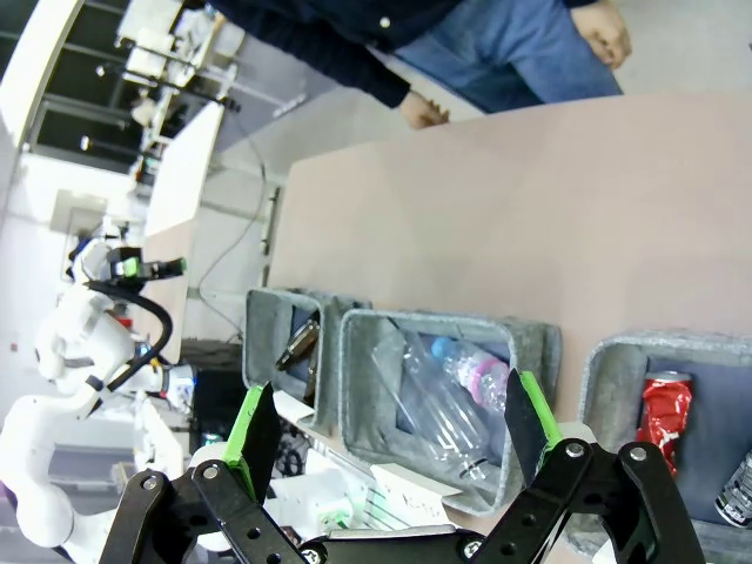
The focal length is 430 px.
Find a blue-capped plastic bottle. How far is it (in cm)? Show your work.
Location: (476, 369)
Endpoints: (463, 386), (483, 350)
Size in the image = sqrt((483 - 463)^2 + (386 - 350)^2) = 41 px
Physical size ≈ 5.0 cm
Distance = focal length * physical size / size in the image = 430 * 5.0 / 41 = 52.4 cm
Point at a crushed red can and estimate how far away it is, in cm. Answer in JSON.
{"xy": [666, 393], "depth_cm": 33.5}
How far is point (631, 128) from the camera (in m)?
0.43
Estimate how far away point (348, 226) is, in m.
0.83
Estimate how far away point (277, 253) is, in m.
1.04
